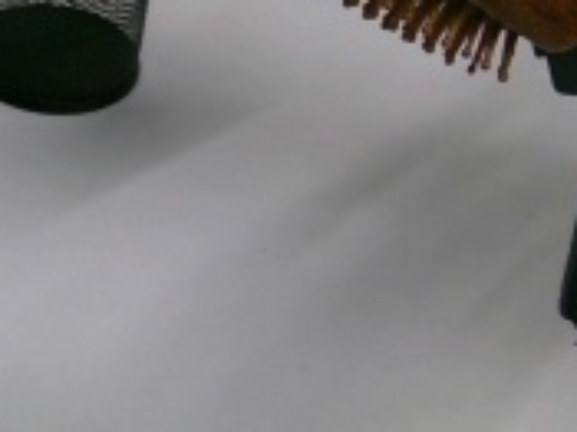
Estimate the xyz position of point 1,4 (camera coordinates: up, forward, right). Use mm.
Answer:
(84, 270, -114)

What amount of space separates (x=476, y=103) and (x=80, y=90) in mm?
219

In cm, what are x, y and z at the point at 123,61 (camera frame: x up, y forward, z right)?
(6.9, 31.2, -7.4)

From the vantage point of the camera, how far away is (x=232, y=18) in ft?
1.33

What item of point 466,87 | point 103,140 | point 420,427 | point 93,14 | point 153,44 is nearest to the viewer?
point 420,427

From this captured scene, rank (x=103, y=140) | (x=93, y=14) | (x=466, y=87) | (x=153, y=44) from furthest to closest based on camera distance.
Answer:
(x=466, y=87) > (x=153, y=44) > (x=103, y=140) > (x=93, y=14)

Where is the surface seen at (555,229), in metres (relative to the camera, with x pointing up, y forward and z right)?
(-0.006, 0.345, 0.121)

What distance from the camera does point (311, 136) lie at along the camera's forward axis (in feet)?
1.13

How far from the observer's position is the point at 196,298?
25.8 centimetres

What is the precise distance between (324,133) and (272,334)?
0.13 m

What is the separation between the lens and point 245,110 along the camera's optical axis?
345mm

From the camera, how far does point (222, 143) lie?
0.32 metres

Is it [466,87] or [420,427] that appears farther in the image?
[466,87]

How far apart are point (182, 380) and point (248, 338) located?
0.100ft

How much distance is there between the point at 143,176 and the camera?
29.4 centimetres

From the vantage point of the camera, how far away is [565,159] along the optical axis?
1.282ft

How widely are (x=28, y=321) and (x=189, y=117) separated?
0.14 metres

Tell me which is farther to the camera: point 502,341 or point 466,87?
point 466,87

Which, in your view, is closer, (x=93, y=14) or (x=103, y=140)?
(x=93, y=14)

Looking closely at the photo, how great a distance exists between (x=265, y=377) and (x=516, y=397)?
0.09 metres

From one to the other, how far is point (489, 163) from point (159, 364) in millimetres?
211

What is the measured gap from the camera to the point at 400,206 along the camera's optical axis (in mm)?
326

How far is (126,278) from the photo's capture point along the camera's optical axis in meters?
0.26
